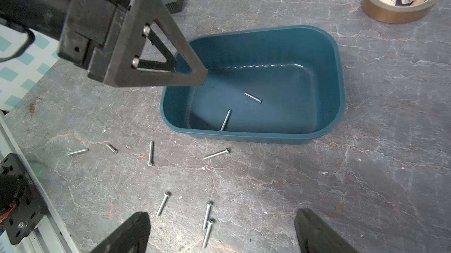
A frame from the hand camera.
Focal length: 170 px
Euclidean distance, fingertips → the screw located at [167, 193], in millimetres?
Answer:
197 mm
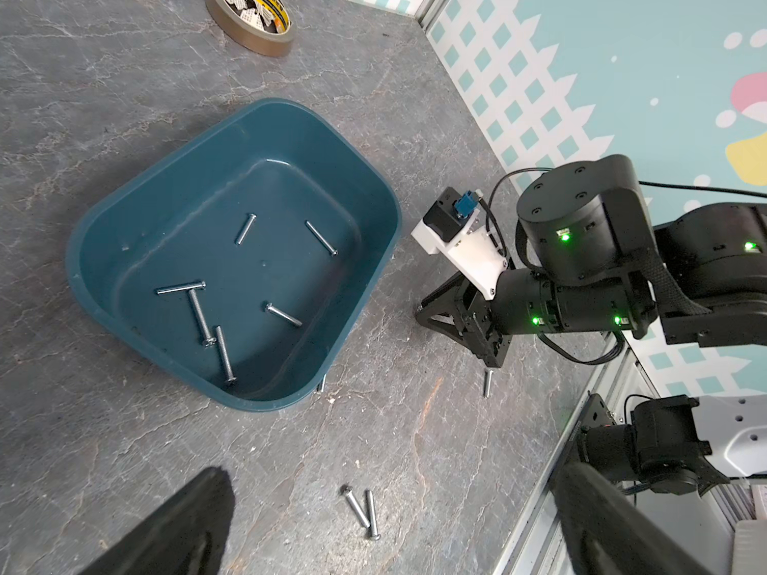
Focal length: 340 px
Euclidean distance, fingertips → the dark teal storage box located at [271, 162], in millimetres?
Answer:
329 mm
